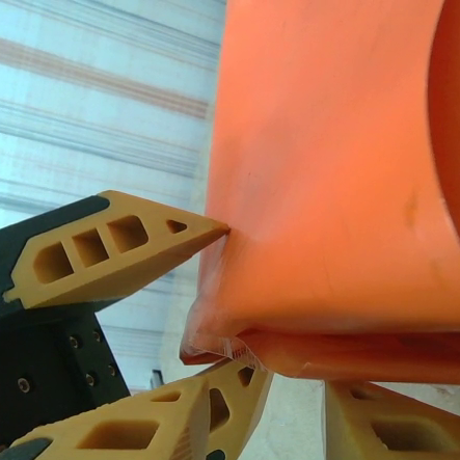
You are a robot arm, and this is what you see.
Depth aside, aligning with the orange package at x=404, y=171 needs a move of 0.02m to the right and 0.06m up.
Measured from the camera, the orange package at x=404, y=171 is 0.05m away.
